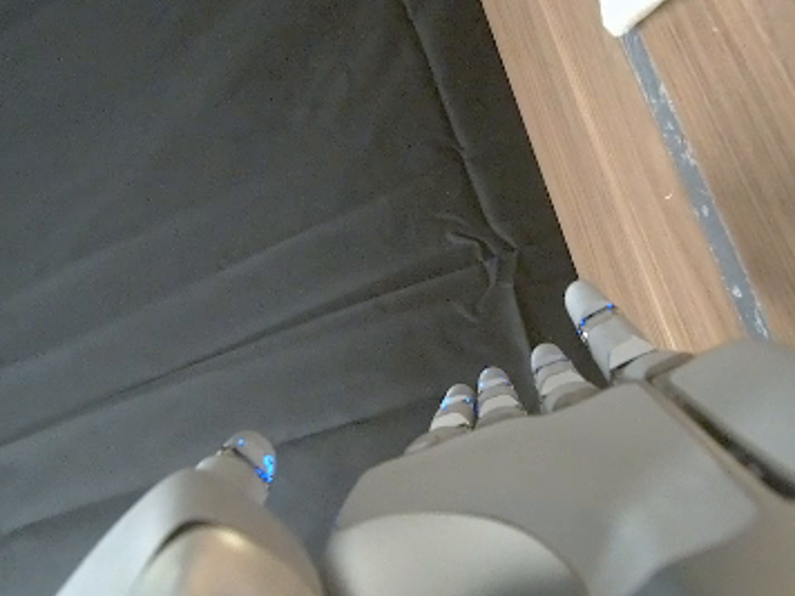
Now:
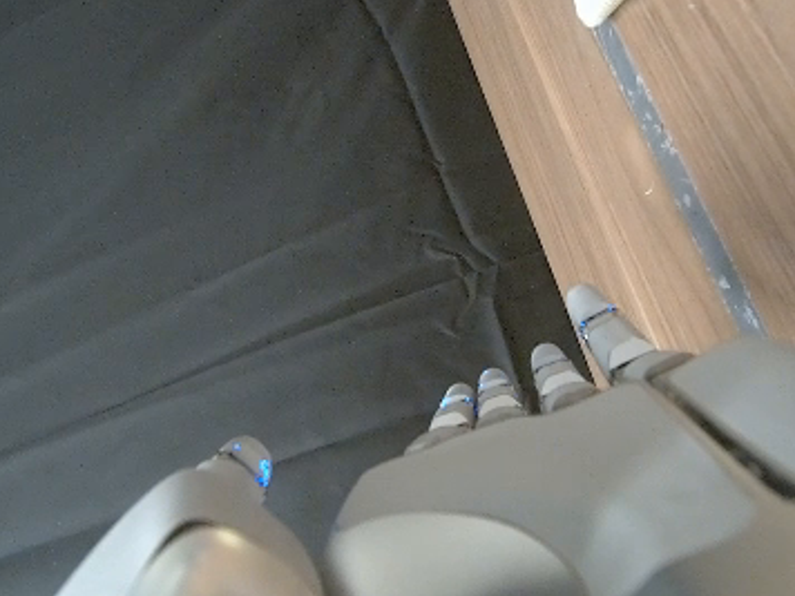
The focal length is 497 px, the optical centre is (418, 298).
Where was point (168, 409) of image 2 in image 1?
[203, 383]
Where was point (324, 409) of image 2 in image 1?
[349, 388]
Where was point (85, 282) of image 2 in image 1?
[123, 260]
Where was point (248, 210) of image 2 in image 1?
[276, 193]
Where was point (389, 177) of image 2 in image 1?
[413, 162]
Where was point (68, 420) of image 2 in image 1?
[110, 391]
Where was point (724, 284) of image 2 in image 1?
[737, 293]
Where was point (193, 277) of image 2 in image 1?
[224, 258]
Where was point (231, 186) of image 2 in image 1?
[259, 168]
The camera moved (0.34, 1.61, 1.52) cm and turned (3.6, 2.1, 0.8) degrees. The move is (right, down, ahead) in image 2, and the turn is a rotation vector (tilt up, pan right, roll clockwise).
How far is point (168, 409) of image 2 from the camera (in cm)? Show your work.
In image 1: (203, 383)
Lens distortion: small, but non-square pixels can throw off triangulation
Estimated depth ≈ 46.1 cm
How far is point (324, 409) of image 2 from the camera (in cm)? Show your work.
In image 1: (349, 388)
Lens distortion: small, but non-square pixels can throw off triangulation
Estimated depth ≈ 43.8 cm
